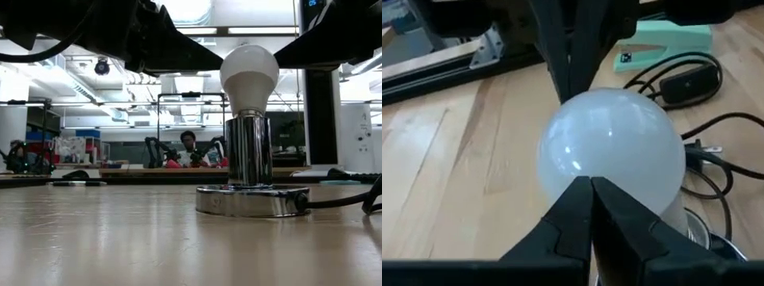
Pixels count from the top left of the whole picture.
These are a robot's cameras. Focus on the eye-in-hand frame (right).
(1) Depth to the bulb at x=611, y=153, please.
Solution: 11.3cm or so.
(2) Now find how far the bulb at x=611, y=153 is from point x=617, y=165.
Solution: roughly 0.5cm
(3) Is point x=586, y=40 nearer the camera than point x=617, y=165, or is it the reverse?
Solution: Pretty sure it's point x=617, y=165.
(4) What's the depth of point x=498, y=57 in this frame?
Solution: Its depth is about 51.6cm.
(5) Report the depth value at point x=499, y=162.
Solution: Looks like 35.9cm.
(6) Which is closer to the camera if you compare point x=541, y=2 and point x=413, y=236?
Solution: Point x=541, y=2 is nearer the lens.
